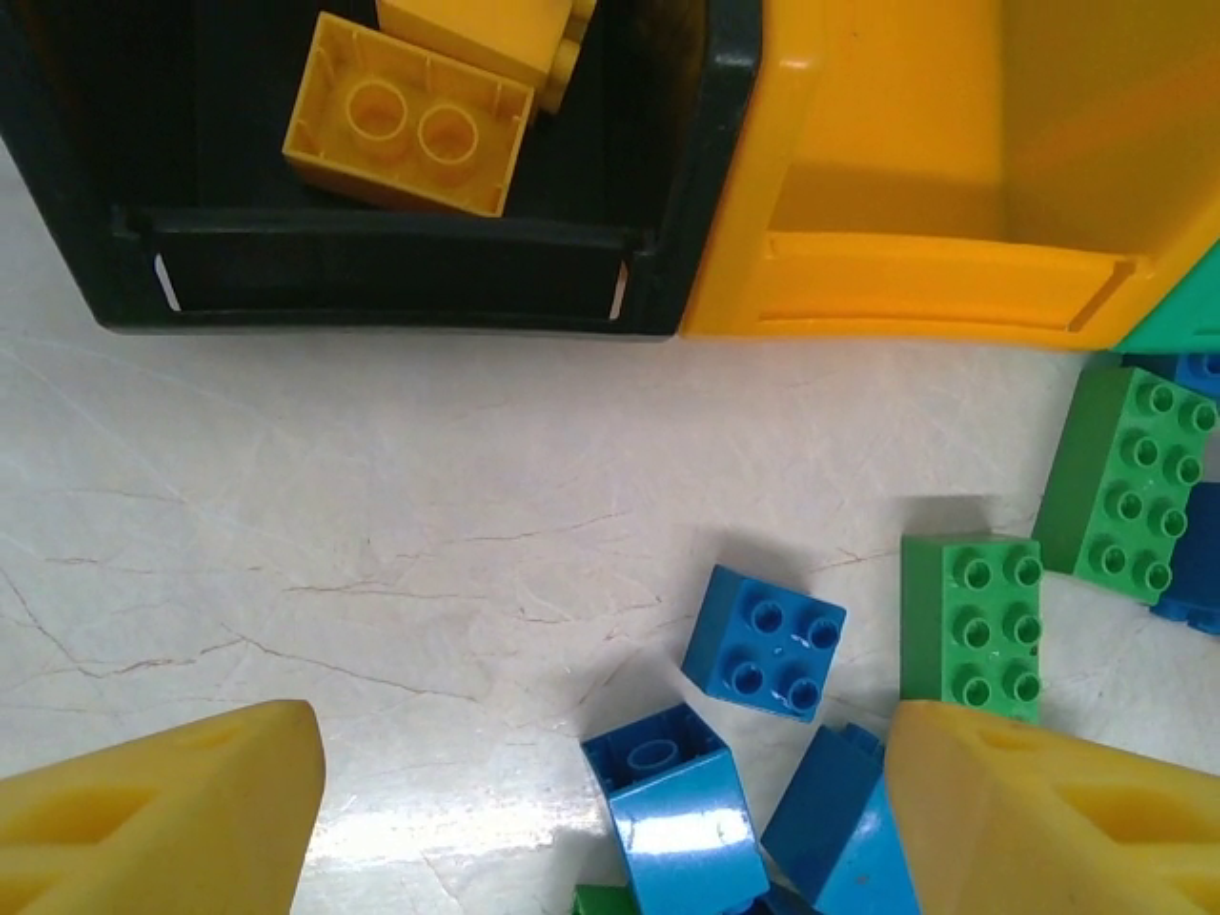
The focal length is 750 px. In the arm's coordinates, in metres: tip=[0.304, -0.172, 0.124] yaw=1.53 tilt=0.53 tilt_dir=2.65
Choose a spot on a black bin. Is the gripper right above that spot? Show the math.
Black bin: at (145, 109)
Going straight down, the gripper lands at: (502, 602)
Error right in the picture ≈ -0.074 m
Error up in the picture ≈ 0.106 m
Picture right, in the arm's axes = (cos(yaw), sin(yaw)) = (cos(1.53), sin(1.53)) = (0.041, 0.999)
Picture up, in the arm's axes = (-sin(yaw), cos(yaw)) = (-0.999, 0.041)
Move = error right × picture right + error up × picture up = -0.074 × (0.041, 0.999) + 0.106 × (-0.999, 0.041) = (-0.109, -0.070) m
New position = tip + move = (0.304, -0.172) + (-0.109, -0.070) = (0.195, -0.242) m
Distance to move = √((-0.109)² + (-0.070)²) = 0.130 m
Lined up (within 0.02 m)? 0.130 ≥ 0.02, so no
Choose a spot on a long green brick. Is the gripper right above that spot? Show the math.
Long green brick: at (1129, 458)
Going straight down, the gripper lands at: (502, 602)
Error right in the picture ≈ 0.174 m
Error up in the picture ≈ 0.037 m
Picture right, in the arm's axes = (cos(yaw), sin(yaw)) = (cos(1.53), sin(1.53)) = (0.041, 0.999)
Picture up, in the arm's axes = (-sin(yaw), cos(yaw)) = (-0.999, 0.041)
Move = error right × picture right + error up × picture up = 0.174 × (0.041, 0.999) + 0.037 × (-0.999, 0.041) = (-0.030, 0.175) m
New position = tip + move = (0.304, -0.172) + (-0.030, 0.175) = (0.274, 0.003) m
Distance to move = √((-0.030)² + 0.175²) = 0.178 m
Lined up (within 0.02 m)? 0.178 ≥ 0.02, so no
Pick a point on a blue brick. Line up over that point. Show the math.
Blue brick: at (759, 652)
Going straight down, the gripper lands at: (502, 602)
Error right in the picture ≈ 0.063 m
Error up in the picture ≈ -0.012 m
Picture right, in the arm's axes = (cos(yaw), sin(yaw)) = (cos(1.53), sin(1.53)) = (0.041, 0.999)
Picture up, in the arm's axes = (-sin(yaw), cos(yaw)) = (-0.999, 0.041)
Move = error right × picture right + error up × picture up = 0.063 × (0.041, 0.999) + (-0.012) × (-0.999, 0.041) = (0.015, 0.062) m
New position = tip + move = (0.304, -0.172) + (0.015, 0.062) = (0.319, -0.110) m
Distance to move = √(0.015² + 0.062²) = 0.064 m
Lined up before the move (within 0.02 m)? 0.064 ≥ 0.02, so no
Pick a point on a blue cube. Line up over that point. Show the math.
Blue cube: at (832, 830)
Going straight down, the gripper lands at: (502, 602)
Error right in the picture ≈ 0.080 m
Error up in the picture ≈ -0.059 m
Picture right, in the arm's axes = (cos(yaw), sin(yaw)) = (cos(1.53), sin(1.53)) = (0.041, 0.999)
Picture up, in the arm's axes = (-sin(yaw), cos(yaw)) = (-0.999, 0.041)
Move = error right × picture right + error up × picture up = 0.080 × (0.041, 0.999) + (-0.059) × (-0.999, 0.041) = (0.062, 0.078) m
New position = tip + move = (0.304, -0.172) + (0.062, 0.078) = (0.366, -0.094) m
Distance to move = √(0.062² + 0.078²) = 0.100 m
Lined up before the move (within 0.02 m)? 0.100 ≥ 0.02, so no
